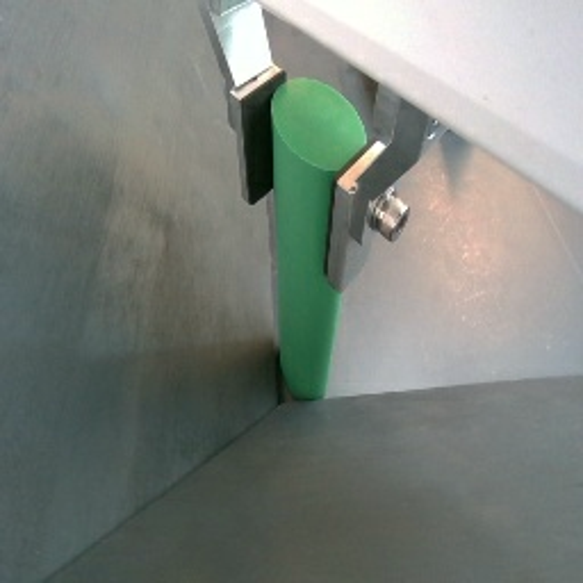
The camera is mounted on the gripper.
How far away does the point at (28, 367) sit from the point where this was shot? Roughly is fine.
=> 135 millimetres
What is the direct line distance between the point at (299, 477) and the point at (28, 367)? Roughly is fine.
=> 115 millimetres
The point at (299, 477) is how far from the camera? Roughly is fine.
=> 158 millimetres
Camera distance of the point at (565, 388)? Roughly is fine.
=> 225 millimetres
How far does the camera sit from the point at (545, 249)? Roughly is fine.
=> 293 millimetres
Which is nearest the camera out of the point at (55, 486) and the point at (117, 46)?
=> the point at (55, 486)
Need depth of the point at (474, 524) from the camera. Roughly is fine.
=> 127 millimetres
